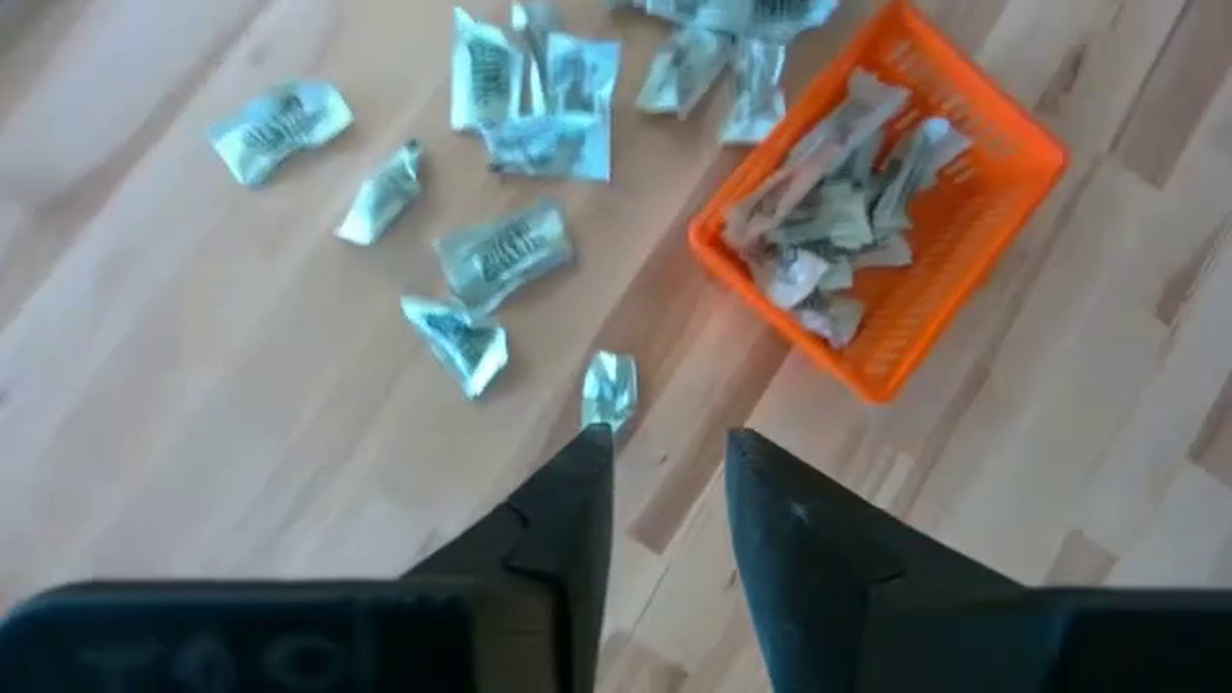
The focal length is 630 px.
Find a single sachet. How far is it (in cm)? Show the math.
Pixel: (607, 387)
Edge pixels: (583, 391), (638, 401)
Apparent size = √((638 − 583)² + (401 − 391)²) = 56 px
Real size ≈ 2.7 cm
Distance = focal length × real size ÷ apparent size = 630 × 2.7 ÷ 56 = 30.4 cm
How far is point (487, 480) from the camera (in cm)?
29.9
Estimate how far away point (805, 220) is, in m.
0.30
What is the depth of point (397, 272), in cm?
30.0
